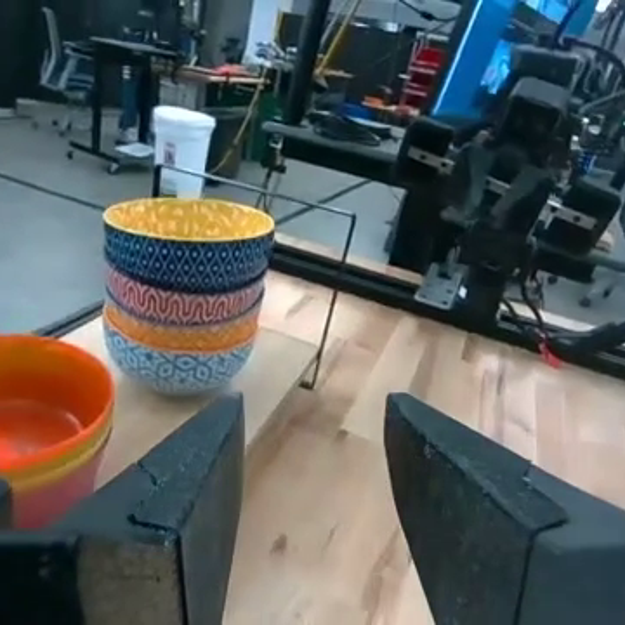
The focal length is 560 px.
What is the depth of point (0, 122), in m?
5.611
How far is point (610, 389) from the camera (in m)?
0.685
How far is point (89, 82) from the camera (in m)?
5.372
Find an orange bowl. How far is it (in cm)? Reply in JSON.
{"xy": [4, 398], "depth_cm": 35.0}
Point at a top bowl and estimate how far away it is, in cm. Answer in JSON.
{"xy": [188, 245], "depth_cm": 35.2}
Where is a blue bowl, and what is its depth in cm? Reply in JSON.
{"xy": [174, 372], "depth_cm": 39.6}
